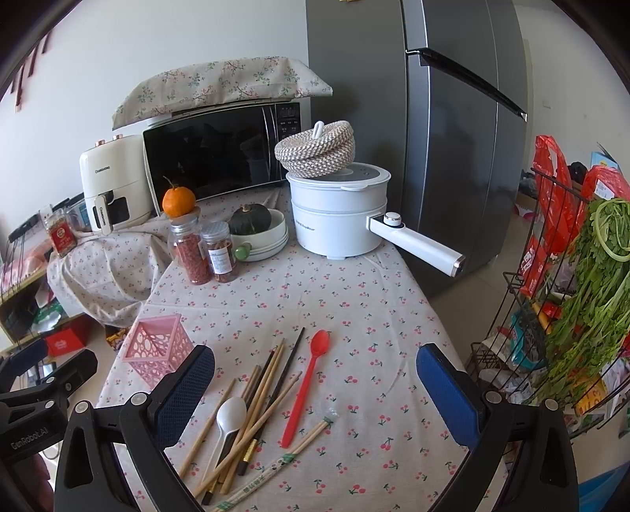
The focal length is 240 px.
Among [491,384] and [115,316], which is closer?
[491,384]

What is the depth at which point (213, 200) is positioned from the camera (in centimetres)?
64.7

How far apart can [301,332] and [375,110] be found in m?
0.615

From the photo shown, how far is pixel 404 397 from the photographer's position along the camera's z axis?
0.907ft

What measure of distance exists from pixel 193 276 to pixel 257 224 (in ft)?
0.600

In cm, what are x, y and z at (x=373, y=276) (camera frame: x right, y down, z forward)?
(11.7, -0.1, 49.3)

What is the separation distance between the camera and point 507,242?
4.023 ft

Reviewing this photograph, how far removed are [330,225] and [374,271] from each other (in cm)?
13.2

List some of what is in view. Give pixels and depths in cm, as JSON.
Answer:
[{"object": "basket", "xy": [157, 348], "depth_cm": 30.3}]

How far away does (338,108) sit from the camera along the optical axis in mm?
685

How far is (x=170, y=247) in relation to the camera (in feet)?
1.746

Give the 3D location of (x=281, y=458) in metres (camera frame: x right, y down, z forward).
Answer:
(-0.040, 0.204, 0.217)

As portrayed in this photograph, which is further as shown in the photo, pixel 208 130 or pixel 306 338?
pixel 208 130

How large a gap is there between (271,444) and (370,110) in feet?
2.574

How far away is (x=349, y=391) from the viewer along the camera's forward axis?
29.5cm

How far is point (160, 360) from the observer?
220 mm

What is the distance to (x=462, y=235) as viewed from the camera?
724mm
